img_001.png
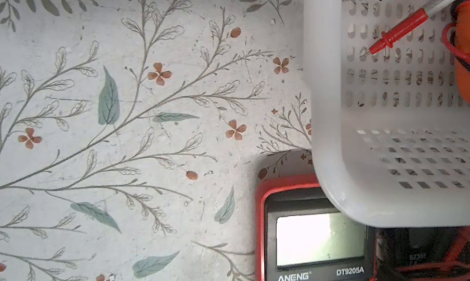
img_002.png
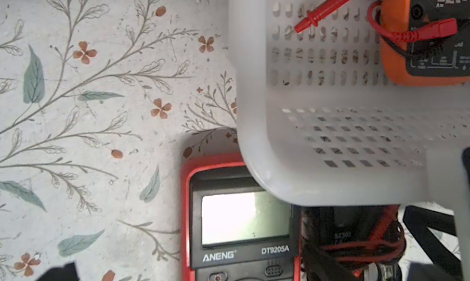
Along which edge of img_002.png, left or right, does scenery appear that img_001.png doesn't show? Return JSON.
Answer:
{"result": "right"}
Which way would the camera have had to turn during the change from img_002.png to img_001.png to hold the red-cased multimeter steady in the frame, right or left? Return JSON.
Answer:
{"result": "right"}
